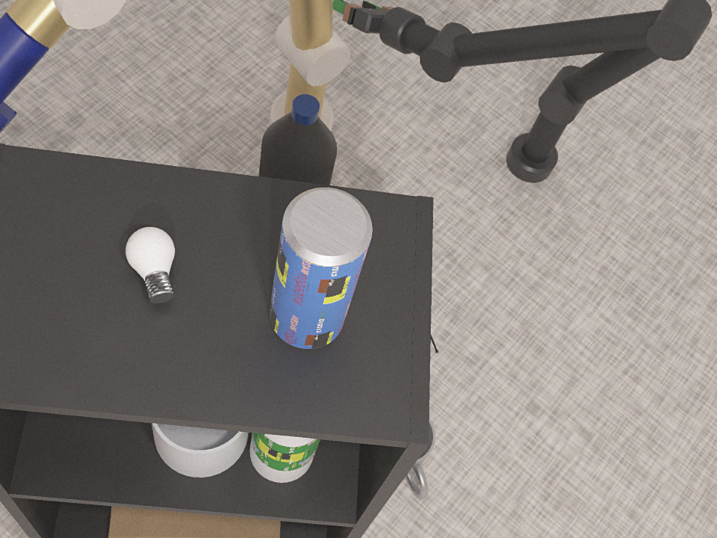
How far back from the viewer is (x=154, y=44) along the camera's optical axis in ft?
4.638

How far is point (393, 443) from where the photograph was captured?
638 millimetres

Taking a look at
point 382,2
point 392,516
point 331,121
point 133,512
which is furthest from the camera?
point 382,2

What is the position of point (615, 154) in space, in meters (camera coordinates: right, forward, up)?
(0.396, 1.446, 0.177)

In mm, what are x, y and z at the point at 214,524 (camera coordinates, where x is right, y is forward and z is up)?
(-164, 1067, -290)

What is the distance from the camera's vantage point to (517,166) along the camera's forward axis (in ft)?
4.511

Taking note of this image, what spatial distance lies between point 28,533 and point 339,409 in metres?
0.510

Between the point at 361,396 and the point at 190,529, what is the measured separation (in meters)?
0.504

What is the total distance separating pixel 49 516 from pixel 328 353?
1.753ft

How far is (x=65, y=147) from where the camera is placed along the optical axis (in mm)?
1309

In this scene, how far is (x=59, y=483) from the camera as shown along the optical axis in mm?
838

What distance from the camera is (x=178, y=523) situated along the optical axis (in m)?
1.061

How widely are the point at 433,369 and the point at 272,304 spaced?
0.633m

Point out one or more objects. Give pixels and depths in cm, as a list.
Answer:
- can (318, 266): 53.9 cm

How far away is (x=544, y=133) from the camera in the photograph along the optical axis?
1.313m

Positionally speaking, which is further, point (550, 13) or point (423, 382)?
point (550, 13)

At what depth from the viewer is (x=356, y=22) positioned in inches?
51.41

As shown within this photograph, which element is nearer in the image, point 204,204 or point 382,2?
point 204,204
